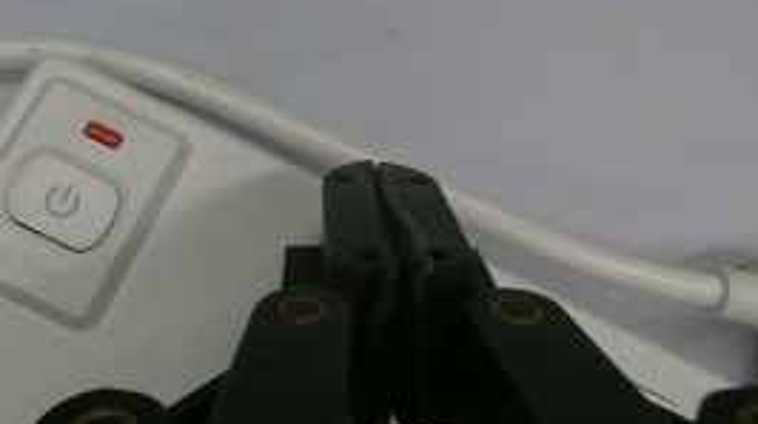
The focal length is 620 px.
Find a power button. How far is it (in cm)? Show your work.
Location: (64, 203)
Opposite edges: (15, 181), (111, 225)
Size in pixels = sqrt((111 - 15)^2 + (225 - 181)^2) = 106 px
Real size: about 1.8 cm
Depth = focal length * real size / size in pixels = 620 * 1.8 / 106 = 10.5 cm
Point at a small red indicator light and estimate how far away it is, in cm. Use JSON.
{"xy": [98, 132], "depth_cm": 11.0}
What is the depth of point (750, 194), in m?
0.159
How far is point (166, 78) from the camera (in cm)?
13.4
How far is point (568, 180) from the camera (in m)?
0.152
